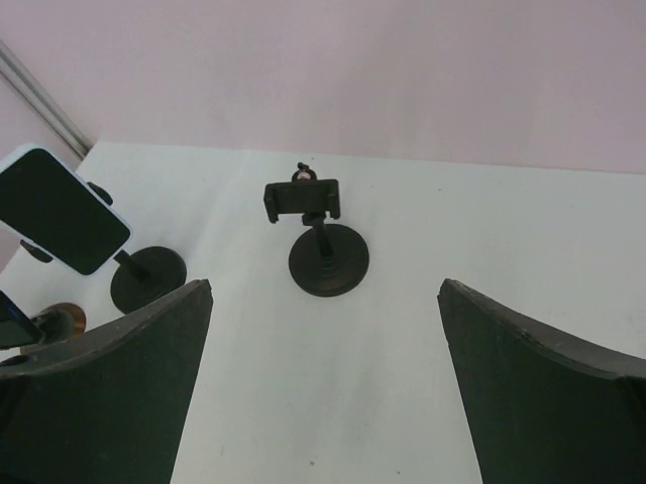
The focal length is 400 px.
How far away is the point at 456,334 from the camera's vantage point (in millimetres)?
132

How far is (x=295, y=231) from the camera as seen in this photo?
0.594 metres

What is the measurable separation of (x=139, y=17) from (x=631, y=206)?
0.709m

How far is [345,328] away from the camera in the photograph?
1.637 feet

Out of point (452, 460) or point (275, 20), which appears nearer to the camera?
point (452, 460)

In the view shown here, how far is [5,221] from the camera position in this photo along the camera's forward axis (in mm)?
347

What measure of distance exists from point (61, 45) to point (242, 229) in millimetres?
391

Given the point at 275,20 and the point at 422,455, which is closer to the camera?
the point at 422,455

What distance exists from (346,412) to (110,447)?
0.396 meters

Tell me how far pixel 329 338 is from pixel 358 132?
1.029ft

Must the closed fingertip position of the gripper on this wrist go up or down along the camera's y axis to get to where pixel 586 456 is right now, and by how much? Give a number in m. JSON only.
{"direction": "down", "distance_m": 0.020}

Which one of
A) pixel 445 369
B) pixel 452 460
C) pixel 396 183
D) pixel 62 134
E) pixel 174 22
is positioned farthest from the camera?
pixel 62 134

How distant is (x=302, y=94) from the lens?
0.570m

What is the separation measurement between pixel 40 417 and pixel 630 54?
571 mm

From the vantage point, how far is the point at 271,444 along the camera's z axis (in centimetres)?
43.9

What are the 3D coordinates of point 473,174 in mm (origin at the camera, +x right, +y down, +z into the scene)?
(223, -106, 599)

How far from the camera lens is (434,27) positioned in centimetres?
44.6

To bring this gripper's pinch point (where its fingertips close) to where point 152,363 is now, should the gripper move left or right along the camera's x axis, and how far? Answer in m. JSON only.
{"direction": "left", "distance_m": 0.044}

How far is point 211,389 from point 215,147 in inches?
16.89

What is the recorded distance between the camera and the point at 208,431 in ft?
1.497

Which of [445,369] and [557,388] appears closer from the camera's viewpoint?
[557,388]

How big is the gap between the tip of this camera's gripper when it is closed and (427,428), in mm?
345

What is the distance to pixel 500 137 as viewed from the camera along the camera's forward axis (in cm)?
55.5

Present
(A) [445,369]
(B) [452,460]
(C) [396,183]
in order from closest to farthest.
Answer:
(B) [452,460] < (A) [445,369] < (C) [396,183]

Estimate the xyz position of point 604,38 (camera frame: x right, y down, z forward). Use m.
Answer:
(0.295, -0.220, 0.416)

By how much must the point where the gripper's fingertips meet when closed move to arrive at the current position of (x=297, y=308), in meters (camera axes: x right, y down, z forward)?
(-0.039, 0.067, 0.375)

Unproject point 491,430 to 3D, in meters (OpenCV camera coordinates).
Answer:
(0.044, 0.049, 0.104)
